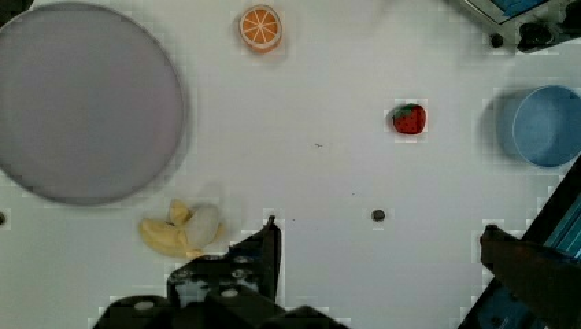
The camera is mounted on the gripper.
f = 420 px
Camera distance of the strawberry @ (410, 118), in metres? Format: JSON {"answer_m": 0.508}
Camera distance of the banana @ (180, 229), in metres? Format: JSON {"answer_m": 0.495}
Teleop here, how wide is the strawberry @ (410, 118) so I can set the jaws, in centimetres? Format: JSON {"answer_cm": 3.8}
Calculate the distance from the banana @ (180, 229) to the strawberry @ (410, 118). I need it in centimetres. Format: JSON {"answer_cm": 30.3}
